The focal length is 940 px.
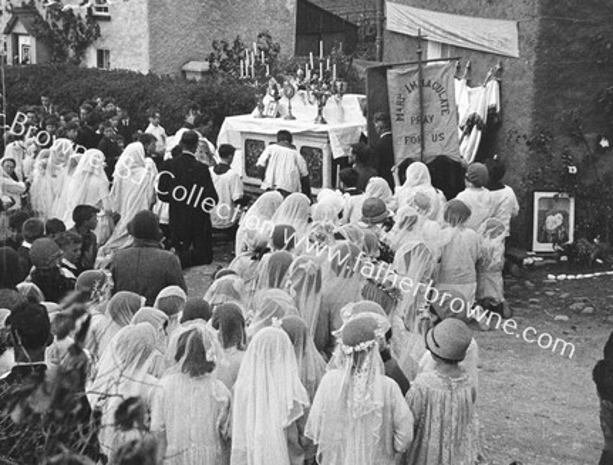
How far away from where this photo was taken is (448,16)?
47.3ft

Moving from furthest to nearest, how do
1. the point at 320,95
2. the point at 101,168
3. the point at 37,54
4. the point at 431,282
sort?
the point at 37,54, the point at 320,95, the point at 101,168, the point at 431,282

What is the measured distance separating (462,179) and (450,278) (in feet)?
10.1

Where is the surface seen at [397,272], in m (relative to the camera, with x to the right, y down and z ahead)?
(0.83, 0.36, 8.55)

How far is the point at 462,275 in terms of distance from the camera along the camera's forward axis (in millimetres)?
9977

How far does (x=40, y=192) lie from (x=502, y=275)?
6.26 meters

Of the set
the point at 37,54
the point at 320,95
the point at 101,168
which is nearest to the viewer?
the point at 101,168

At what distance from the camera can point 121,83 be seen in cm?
2085

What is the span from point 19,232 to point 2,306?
2.88 m

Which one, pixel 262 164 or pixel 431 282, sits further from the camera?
pixel 262 164

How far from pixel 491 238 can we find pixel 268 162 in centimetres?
386

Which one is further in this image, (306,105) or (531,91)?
(306,105)

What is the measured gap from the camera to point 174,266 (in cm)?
838

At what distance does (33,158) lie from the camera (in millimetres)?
13568

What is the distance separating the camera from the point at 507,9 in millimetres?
12996

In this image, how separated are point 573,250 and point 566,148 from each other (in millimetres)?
1397

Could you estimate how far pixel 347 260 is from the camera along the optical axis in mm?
8071

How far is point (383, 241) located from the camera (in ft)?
30.6

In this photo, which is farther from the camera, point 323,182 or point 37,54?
point 37,54

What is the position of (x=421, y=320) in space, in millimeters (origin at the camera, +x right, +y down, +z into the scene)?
(1034, 793, 8443)

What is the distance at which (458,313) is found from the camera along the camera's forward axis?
989 centimetres

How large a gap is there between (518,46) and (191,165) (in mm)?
4697

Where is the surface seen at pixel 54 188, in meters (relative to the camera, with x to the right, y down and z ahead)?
(-3.38, -0.59, 12.47)
